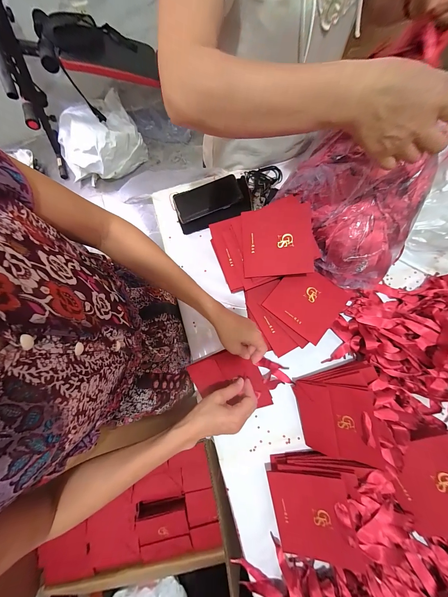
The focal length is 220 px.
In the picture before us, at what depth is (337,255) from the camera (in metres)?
0.442

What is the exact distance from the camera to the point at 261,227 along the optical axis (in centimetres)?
46.0

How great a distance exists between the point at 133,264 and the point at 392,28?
612 millimetres

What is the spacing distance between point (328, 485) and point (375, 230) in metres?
0.469

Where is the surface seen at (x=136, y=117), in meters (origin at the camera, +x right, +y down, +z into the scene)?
(-0.607, -1.257, 1.526)

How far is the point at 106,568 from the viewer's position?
1.975 ft

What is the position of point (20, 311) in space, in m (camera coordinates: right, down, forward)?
(-0.162, 0.010, 0.175)

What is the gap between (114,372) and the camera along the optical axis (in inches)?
10.87

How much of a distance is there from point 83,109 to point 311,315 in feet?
5.866

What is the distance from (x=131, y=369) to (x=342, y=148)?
0.533 meters

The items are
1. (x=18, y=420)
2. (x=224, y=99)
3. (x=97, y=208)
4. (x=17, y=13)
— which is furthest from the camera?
(x=17, y=13)

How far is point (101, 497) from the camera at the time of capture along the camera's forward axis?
1.037 ft

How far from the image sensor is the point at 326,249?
0.456 metres

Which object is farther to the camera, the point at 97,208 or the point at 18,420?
the point at 97,208

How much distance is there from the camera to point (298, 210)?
0.453m

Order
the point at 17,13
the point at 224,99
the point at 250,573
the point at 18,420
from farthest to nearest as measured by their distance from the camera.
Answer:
the point at 17,13
the point at 250,573
the point at 224,99
the point at 18,420

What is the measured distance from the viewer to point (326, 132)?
0.448m

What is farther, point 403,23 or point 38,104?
point 38,104

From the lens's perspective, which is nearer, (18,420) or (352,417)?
(18,420)

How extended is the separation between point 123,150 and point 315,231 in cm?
148.1

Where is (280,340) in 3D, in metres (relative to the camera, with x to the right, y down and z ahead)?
(0.124, 0.092, 0.483)

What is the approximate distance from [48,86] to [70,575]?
231.1cm

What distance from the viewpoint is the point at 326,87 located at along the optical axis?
9.28 inches
